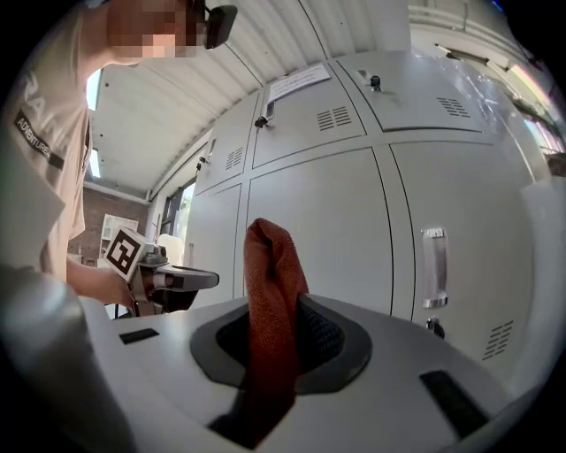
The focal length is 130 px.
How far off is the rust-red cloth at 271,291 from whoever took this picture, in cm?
about 8.7 cm

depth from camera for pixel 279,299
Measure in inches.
about 3.4 in

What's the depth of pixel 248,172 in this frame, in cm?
about 31.7 cm

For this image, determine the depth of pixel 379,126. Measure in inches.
about 7.2 in

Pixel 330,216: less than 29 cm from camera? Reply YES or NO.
YES

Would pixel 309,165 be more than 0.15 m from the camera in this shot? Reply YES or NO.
YES

